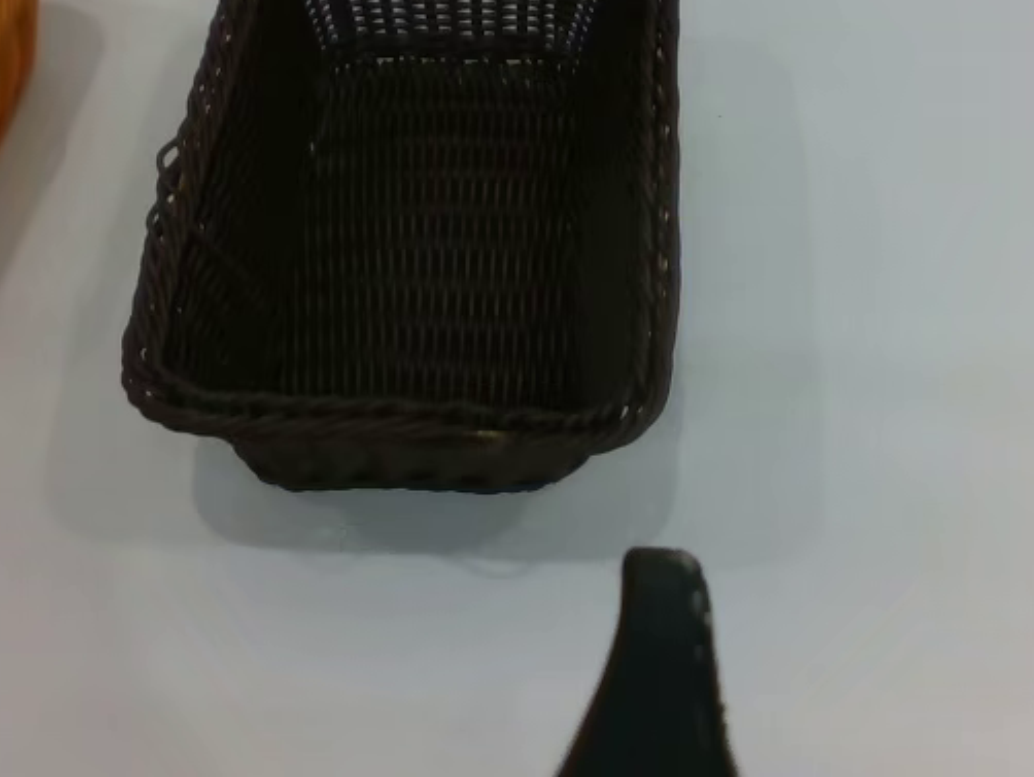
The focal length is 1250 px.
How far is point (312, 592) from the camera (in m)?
0.50
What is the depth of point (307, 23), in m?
0.63
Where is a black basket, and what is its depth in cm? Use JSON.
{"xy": [417, 182], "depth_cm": 60.7}
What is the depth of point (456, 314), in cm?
56.1
